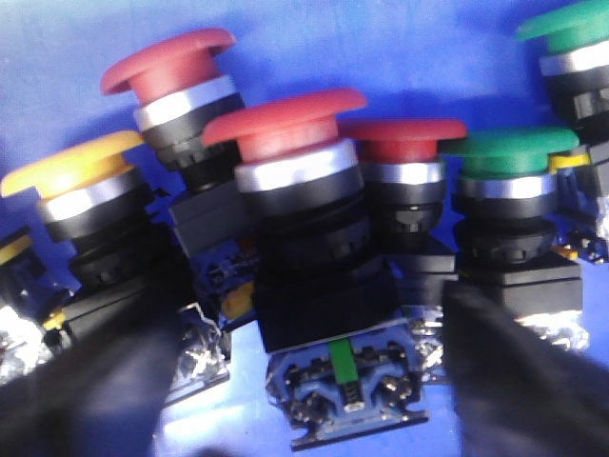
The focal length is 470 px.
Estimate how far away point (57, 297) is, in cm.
13.3
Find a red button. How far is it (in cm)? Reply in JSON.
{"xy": [176, 64], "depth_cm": 11.5}
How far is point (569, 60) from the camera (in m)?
0.13
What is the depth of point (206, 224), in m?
0.12
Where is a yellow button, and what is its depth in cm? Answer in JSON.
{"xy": [81, 166], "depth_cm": 11.4}
